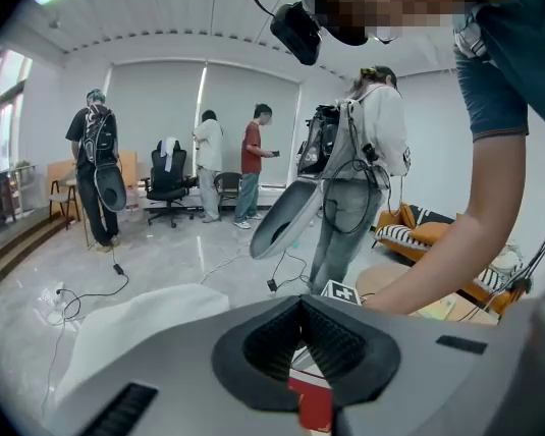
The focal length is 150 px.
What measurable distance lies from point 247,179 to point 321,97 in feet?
7.350

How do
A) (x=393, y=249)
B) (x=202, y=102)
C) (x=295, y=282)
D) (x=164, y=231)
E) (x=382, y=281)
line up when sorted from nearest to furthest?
(x=382, y=281) → (x=295, y=282) → (x=393, y=249) → (x=164, y=231) → (x=202, y=102)

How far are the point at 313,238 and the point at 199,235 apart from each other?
1409 millimetres

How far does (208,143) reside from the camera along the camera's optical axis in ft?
5.994

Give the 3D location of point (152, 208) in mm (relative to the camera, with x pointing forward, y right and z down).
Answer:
(2277, -1999, -156)

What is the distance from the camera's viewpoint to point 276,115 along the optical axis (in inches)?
97.79

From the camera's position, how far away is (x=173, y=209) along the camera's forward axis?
2.346 m

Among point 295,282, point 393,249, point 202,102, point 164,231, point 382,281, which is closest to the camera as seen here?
point 382,281

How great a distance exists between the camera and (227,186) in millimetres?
2540

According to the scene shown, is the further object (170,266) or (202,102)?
(202,102)

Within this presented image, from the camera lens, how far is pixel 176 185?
2168 mm

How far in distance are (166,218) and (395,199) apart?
3410mm

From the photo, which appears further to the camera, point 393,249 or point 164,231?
point 164,231

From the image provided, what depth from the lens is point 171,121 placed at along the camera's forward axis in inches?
81.93

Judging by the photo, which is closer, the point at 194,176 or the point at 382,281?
the point at 382,281

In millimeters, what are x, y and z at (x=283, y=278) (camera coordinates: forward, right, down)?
(1240, 86, 511)

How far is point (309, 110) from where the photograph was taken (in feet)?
8.225

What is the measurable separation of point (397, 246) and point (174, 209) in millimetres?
3154

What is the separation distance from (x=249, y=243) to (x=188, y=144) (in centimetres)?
198.3

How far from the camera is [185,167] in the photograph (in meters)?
2.447

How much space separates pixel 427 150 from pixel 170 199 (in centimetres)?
344.6

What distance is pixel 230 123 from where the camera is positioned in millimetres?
2355

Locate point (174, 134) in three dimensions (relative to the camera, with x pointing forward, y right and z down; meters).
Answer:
(2.185, -1.635, -1.338)
